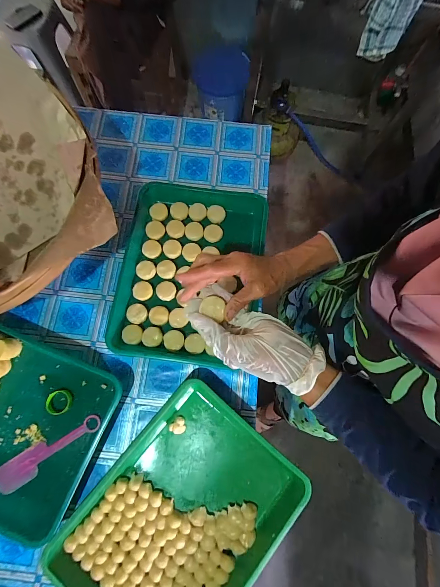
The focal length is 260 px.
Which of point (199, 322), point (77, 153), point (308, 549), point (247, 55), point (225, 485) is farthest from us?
point (247, 55)

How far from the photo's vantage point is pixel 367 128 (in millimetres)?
1428

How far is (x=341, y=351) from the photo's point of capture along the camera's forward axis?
0.386 m

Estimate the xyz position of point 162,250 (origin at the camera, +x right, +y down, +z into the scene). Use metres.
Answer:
(-0.121, -0.092, 0.555)

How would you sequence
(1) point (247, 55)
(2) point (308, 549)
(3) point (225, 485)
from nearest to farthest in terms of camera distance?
(3) point (225, 485)
(2) point (308, 549)
(1) point (247, 55)

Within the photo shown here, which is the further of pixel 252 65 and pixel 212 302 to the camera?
pixel 252 65

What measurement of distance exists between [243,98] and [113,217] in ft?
4.134

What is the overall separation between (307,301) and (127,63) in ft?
4.215

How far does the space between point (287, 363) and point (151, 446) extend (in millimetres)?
323

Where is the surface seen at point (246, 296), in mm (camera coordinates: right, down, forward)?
(36, 4, 360)

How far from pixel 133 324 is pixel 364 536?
1.342m

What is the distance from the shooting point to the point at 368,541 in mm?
1075

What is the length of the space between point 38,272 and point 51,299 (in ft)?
0.584

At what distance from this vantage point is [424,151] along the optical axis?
1.237m

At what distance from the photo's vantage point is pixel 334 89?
1.539m

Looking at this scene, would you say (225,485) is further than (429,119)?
No

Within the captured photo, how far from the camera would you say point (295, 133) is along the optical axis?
4.288 ft

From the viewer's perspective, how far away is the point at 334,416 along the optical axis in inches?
11.95

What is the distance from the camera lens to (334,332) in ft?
1.331

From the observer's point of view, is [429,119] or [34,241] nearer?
[34,241]

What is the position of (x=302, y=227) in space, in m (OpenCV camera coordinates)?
(0.444, -0.354, 1.424)

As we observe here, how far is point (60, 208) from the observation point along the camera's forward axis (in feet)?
1.506

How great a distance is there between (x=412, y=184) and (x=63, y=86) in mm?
1848
